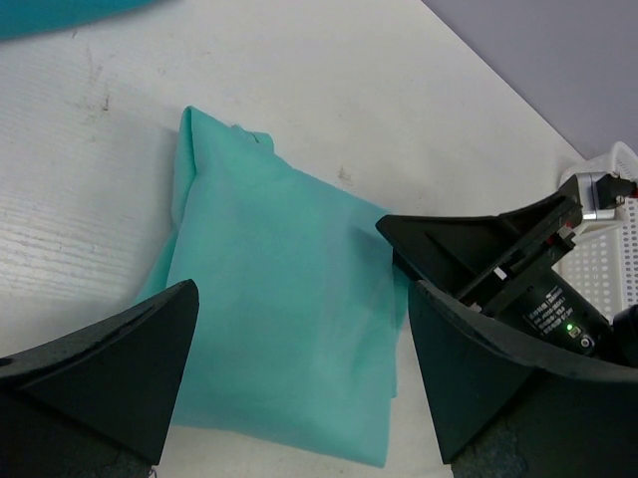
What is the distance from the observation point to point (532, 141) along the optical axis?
61.2cm

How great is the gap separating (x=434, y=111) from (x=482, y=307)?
0.28 m

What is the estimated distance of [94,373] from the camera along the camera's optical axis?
0.08 meters

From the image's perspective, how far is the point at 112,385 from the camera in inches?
3.44

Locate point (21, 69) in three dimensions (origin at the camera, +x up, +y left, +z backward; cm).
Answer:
(9.5, 16.1, -21.1)

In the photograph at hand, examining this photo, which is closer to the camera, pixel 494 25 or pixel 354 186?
pixel 354 186

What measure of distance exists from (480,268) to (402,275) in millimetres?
93

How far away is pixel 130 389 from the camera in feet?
0.31

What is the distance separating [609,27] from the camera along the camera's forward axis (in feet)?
1.56

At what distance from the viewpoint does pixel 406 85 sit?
16.71 inches

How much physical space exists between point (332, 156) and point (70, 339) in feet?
0.93

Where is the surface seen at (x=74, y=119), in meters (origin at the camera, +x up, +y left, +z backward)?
(0.072, 0.140, -0.224)

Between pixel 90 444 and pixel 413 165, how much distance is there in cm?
38.9

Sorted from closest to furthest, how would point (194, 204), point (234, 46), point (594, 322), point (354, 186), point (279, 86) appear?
point (194, 204), point (594, 322), point (234, 46), point (279, 86), point (354, 186)

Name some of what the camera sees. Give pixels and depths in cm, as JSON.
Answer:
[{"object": "cloth", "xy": [299, 398], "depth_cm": 24.1}]

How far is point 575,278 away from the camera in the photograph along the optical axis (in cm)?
59.6

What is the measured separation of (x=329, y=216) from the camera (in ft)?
0.95

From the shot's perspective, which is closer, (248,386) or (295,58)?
(248,386)
